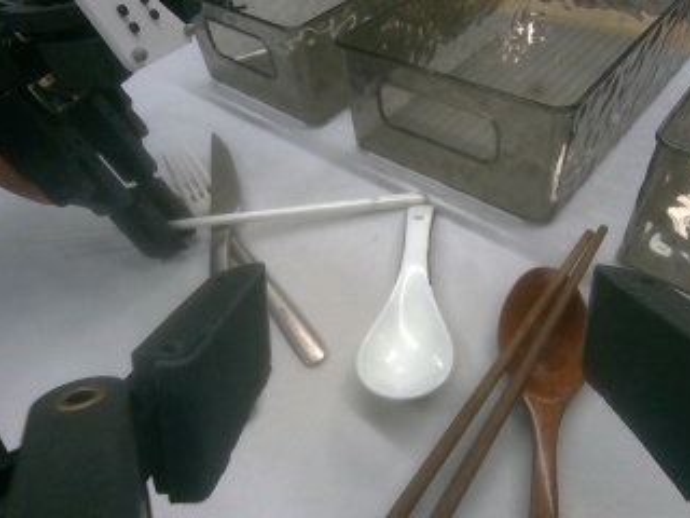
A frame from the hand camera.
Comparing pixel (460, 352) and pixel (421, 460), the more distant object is pixel (460, 352).
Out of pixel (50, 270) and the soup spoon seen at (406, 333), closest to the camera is the soup spoon seen at (406, 333).
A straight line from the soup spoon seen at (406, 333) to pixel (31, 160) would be 18.7 centimeters long.
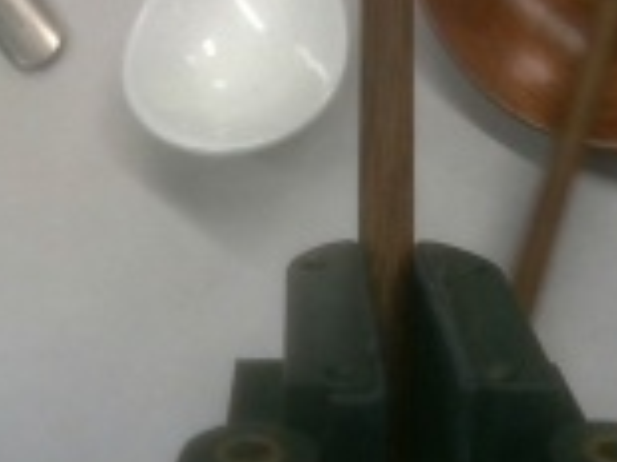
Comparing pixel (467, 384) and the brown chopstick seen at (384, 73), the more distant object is the brown chopstick seen at (384, 73).
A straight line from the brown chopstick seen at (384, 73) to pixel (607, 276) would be 9.2 centimeters long.
